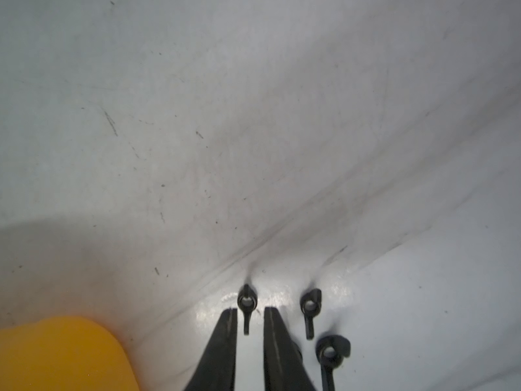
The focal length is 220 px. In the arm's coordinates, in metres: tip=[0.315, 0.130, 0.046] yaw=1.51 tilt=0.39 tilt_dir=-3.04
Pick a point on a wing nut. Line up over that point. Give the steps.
Wing nut: pixel (246, 300)
Where the gripper would land: (257, 284)
Offset right in the picture ≈ -0.007 m
Offset up in the picture ≈ -0.008 m
Picture right, in the arm's axes = (cos(yaw), sin(yaw)) = (cos(1.51), sin(1.51)) = (0.061, 0.998)
Picture up, in the arm's axes = (-sin(yaw), cos(yaw)) = (-0.998, 0.061)
Move = offset right · picture right + offset up · picture up = -0.007 · (0.061, 0.998) + (-0.008) · (-0.998, 0.061) = (0.008, -0.007) m
New position = tip + move = (0.315, 0.130) + (0.008, -0.007) = (0.323, 0.123) m
Distance to move = √(0.008² + (-0.007)²) = 0.011 m
Lined up before moving (within 0.02 m)? 0.011 < 0.02, so yes
